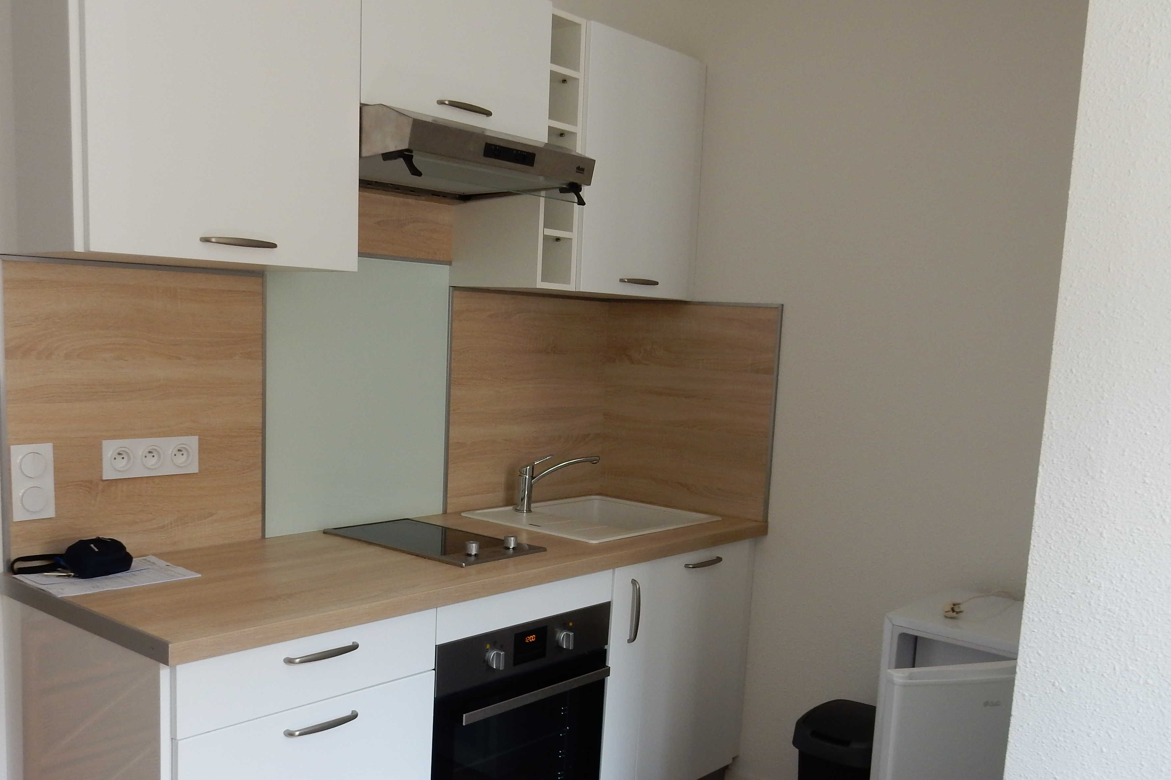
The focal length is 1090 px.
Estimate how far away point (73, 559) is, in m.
2.253
